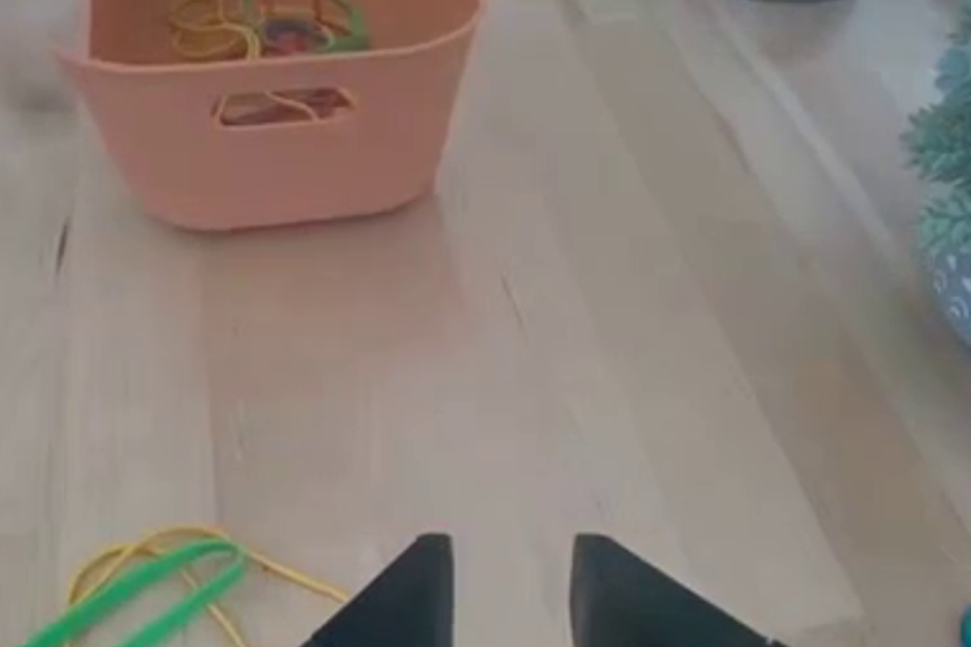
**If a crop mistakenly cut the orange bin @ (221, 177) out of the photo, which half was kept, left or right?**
Right.

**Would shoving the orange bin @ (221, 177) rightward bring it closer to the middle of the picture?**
Yes.

